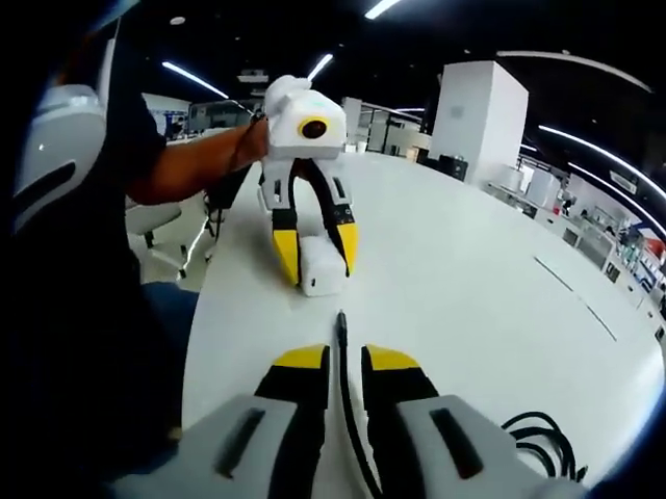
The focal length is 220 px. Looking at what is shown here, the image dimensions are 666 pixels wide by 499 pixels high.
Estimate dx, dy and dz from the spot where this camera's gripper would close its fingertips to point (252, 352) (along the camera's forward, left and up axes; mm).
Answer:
(3, 73, -14)

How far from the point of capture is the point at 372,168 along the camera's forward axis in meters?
0.886

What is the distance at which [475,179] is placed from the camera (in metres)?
2.345

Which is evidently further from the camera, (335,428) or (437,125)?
(437,125)

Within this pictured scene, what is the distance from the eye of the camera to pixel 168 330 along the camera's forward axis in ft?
0.786

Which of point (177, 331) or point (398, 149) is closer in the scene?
point (177, 331)

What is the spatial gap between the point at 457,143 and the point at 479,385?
3.190 metres

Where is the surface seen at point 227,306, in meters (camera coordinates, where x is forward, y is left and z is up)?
(0.162, 0.096, -0.046)

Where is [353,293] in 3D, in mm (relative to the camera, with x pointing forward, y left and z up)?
(200, -9, -39)

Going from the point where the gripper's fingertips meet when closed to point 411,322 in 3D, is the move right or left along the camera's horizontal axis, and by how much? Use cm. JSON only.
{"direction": "right", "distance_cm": 4.7}

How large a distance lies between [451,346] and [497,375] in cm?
5.3

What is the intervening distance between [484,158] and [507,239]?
2.565 metres

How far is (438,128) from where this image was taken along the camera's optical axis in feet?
9.041

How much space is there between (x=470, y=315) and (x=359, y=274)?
0.125 metres

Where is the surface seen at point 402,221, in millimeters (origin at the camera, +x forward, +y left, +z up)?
(379, -104, 51)

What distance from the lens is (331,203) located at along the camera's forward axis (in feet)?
0.700

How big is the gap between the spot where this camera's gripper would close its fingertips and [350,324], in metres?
0.041

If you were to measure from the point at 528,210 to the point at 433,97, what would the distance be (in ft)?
7.744

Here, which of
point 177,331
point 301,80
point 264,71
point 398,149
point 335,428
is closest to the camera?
point 335,428

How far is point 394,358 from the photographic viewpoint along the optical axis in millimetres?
96

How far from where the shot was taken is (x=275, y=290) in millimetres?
188

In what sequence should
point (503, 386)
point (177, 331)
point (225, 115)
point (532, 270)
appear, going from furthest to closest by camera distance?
point (225, 115), point (532, 270), point (177, 331), point (503, 386)

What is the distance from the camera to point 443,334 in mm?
166

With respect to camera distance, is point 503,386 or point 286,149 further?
point 286,149

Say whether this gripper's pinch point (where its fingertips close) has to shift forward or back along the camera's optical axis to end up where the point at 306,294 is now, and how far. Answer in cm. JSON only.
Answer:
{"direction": "forward", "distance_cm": 5.8}

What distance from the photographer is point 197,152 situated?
0.819ft

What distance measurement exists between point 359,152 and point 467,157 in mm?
1821
